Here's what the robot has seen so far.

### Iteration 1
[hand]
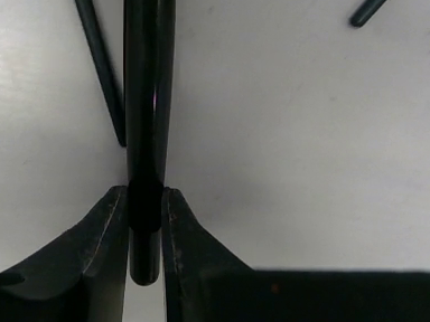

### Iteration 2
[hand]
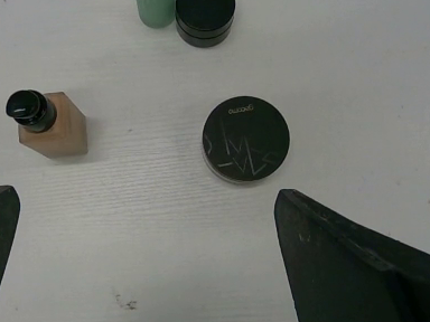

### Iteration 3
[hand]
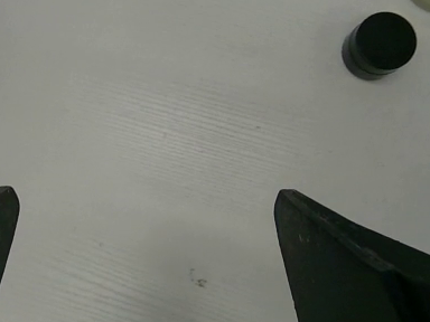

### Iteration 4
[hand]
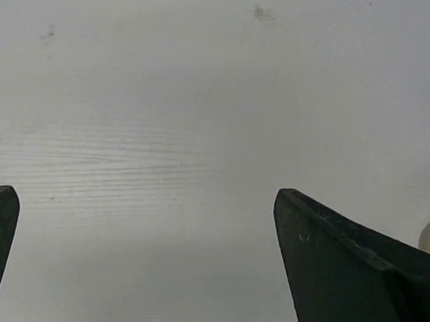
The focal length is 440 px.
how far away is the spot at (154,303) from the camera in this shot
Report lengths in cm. Approximately 35.2 cm.
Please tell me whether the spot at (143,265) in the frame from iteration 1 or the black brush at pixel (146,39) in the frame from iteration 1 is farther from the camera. The spot at (143,265) in the frame from iteration 1, I'd say.
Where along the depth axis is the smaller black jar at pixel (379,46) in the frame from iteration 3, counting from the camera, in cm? Estimated at 33.4 cm.
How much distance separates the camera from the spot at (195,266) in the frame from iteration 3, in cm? I'd say 34.3 cm.
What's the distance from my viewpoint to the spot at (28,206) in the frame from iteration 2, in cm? I'd say 31.9 cm.
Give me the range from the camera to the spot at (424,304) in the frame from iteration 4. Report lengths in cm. I'd estimate 7.1 cm.
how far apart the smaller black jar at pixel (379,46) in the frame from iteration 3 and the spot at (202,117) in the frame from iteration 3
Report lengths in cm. Close to 14.1 cm.
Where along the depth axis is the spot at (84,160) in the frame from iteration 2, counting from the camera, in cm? Around 32.8 cm.
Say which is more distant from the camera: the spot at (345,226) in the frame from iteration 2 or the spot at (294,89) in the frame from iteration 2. The farther one is the spot at (294,89) in the frame from iteration 2.
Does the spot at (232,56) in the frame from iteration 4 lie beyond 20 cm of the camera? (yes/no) yes
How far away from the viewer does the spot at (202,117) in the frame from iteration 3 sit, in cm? The depth is 35.2 cm.
